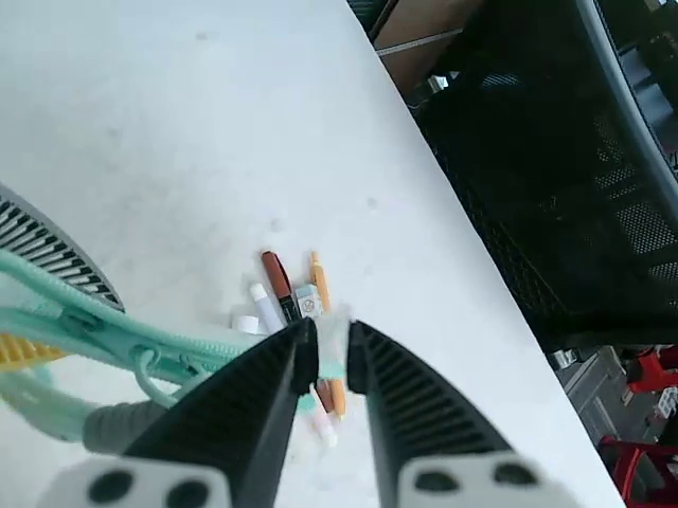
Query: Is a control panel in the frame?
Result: No
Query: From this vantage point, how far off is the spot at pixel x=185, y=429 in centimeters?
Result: 9.0
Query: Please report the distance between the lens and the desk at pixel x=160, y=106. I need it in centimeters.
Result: 39.6
